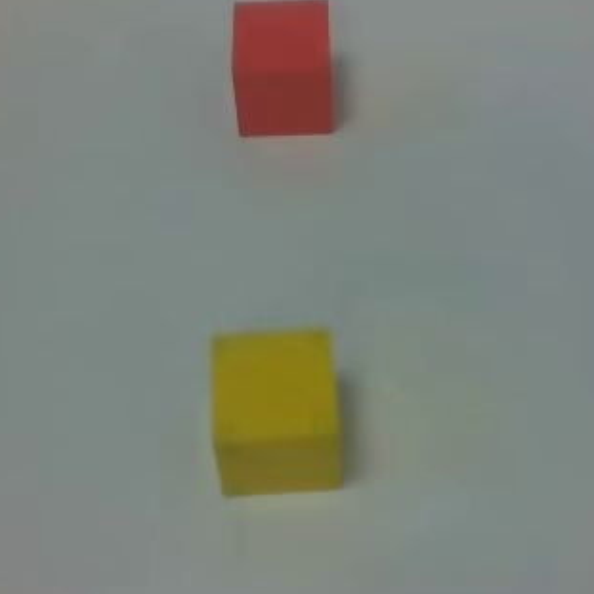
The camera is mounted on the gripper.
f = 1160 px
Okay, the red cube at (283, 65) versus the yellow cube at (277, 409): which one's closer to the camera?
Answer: The yellow cube
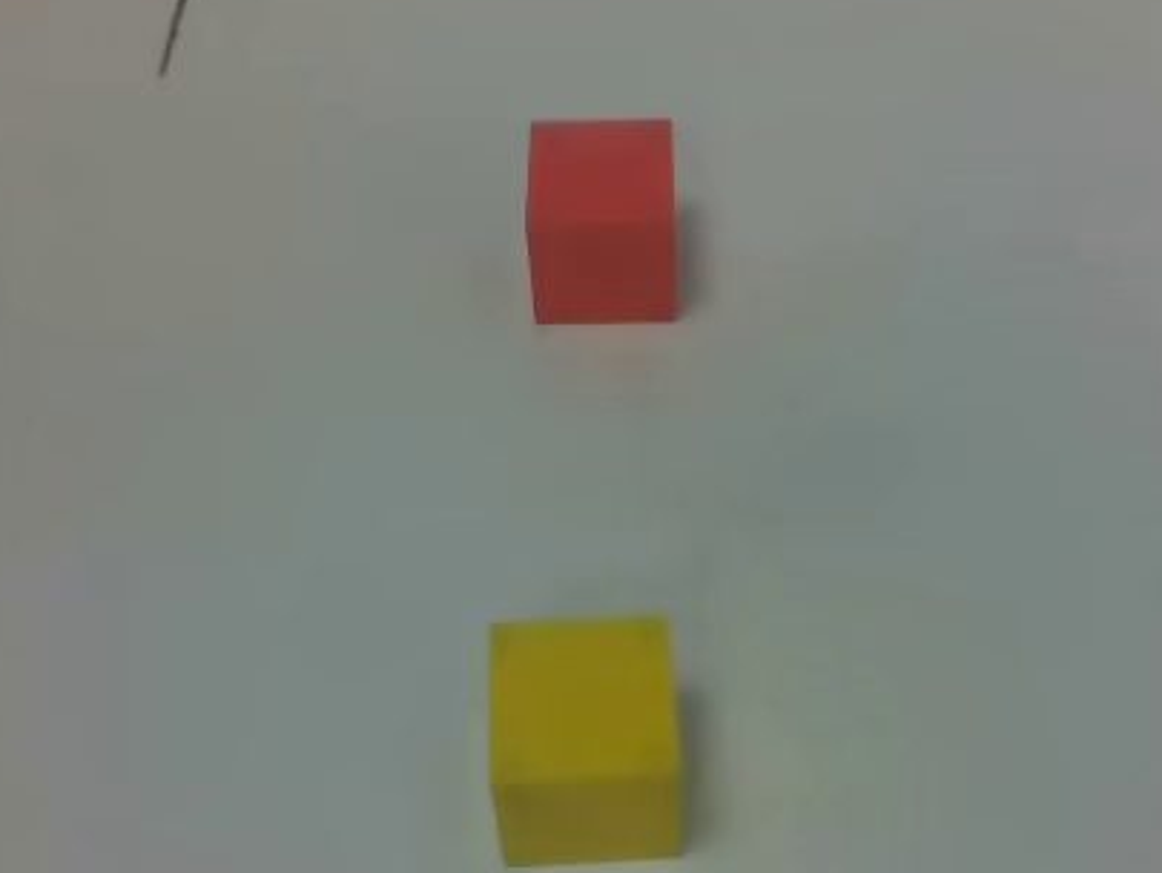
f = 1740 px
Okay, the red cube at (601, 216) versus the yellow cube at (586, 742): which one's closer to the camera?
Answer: The yellow cube
